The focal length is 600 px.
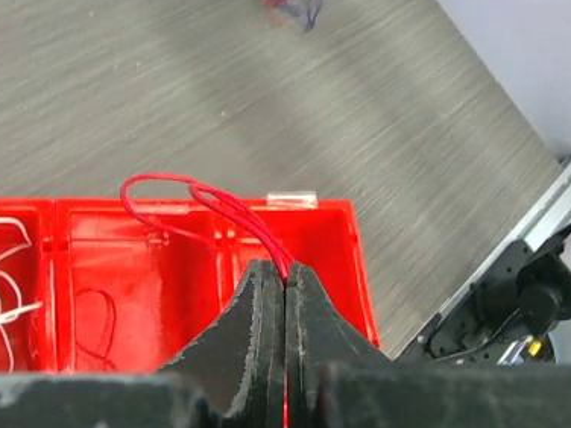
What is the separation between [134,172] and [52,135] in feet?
0.242

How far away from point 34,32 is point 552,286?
0.515 metres

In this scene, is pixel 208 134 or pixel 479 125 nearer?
pixel 208 134

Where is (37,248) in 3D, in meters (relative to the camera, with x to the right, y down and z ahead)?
(-0.168, 0.023, 0.406)

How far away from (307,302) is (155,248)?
1.355ft

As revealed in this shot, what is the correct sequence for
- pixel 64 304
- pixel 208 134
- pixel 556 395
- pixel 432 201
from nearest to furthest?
1. pixel 556 395
2. pixel 64 304
3. pixel 208 134
4. pixel 432 201

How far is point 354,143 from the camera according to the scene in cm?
64.1

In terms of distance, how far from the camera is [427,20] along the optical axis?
75.5 cm

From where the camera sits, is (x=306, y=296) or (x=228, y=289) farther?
(x=228, y=289)

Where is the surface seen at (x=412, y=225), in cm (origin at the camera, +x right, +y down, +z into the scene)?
(13.6, 1.2, 63.8)

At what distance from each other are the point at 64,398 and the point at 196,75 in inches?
22.61

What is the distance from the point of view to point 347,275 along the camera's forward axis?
506mm

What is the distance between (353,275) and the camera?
1.640 feet

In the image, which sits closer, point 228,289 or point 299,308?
point 299,308

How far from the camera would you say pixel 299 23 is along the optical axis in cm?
66.2

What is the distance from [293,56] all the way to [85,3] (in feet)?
0.710

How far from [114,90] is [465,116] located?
42.1cm

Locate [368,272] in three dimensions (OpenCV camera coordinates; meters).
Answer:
(0.083, 0.058, 0.596)

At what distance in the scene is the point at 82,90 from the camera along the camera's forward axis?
52.9cm

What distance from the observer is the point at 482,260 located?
66.6cm

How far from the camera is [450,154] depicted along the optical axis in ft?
2.288

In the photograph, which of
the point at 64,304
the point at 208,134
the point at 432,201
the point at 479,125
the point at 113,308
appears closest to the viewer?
the point at 64,304

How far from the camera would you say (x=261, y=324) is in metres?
0.102
